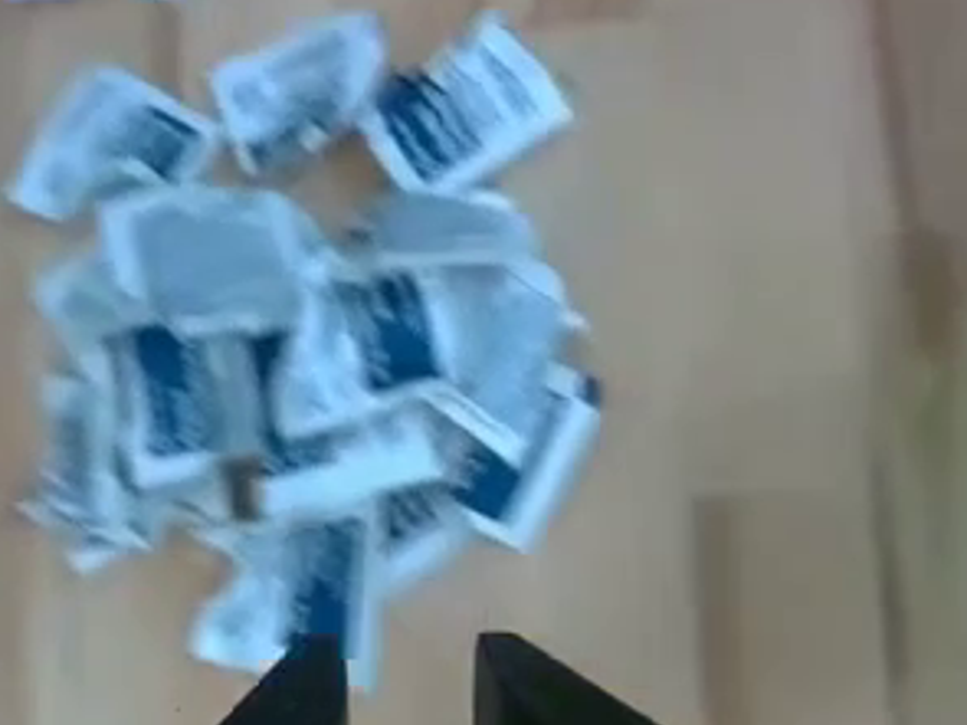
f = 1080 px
How long is the small white printed paper packet located at column 463, row 109 please? 4.9 centimetres
Is the small white printed paper packet located at column 463, row 109 more than 2 centimetres in width? Yes
What depth would a depth sensor at the camera report for the small white printed paper packet located at column 463, row 109? 28.0 centimetres
